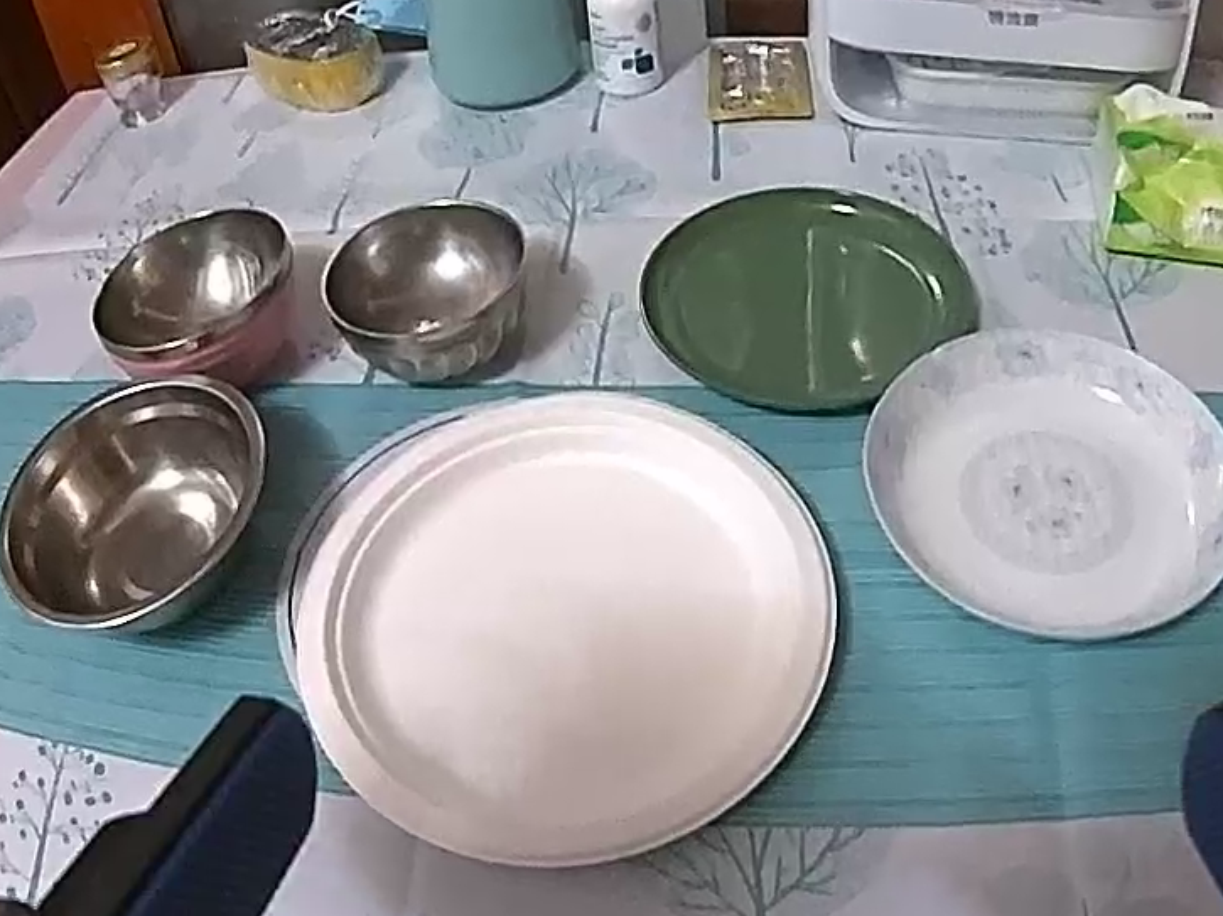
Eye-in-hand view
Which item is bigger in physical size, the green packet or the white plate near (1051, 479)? white plate
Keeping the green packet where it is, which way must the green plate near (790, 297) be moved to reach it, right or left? right
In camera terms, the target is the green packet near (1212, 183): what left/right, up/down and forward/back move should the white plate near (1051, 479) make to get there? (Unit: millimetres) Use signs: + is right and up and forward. (132, 167, 90)
